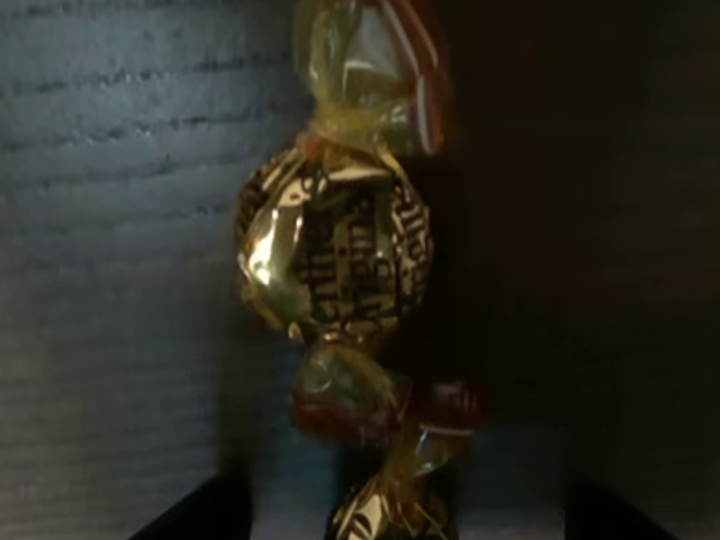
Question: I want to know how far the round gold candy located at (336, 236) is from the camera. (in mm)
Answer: 65 mm

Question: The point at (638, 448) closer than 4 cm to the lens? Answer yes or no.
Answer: no

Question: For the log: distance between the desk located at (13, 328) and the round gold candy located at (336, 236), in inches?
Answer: 2.1 in

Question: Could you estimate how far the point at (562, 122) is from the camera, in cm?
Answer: 7.3 cm

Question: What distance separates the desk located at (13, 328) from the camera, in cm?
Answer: 8.8 cm

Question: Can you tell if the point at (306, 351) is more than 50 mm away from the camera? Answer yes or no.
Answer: yes

